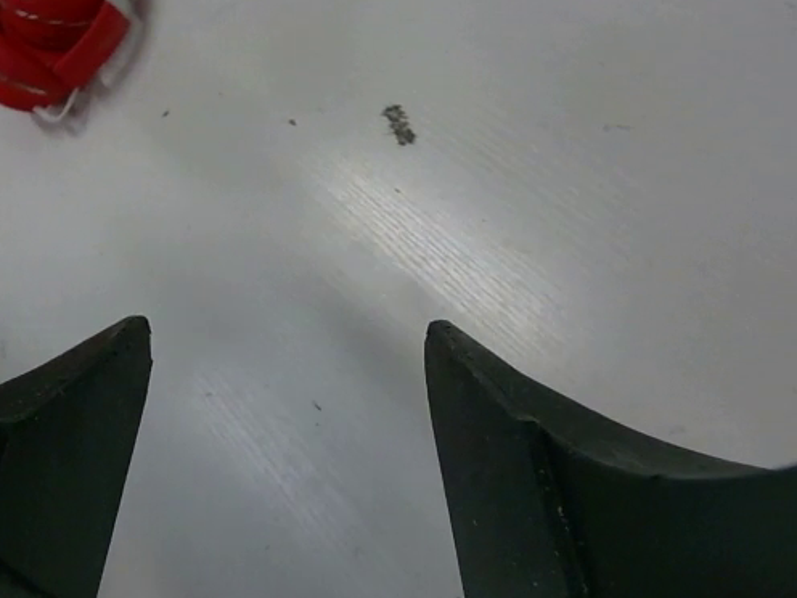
To line up with the glossy red headset located at 58,26, the gripper must shift left.
The distance from the camera to the glossy red headset located at 58,26 is 45.5cm.
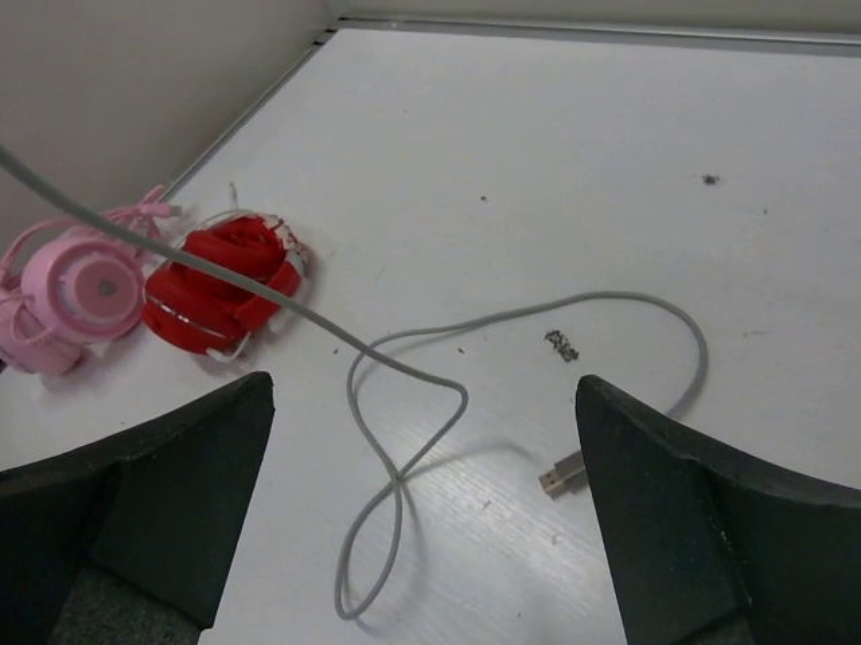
To line up with the glossy red headset located at 195,312, the gripper must shift left.
The distance from the camera to the glossy red headset located at 195,312 is 41.5cm.
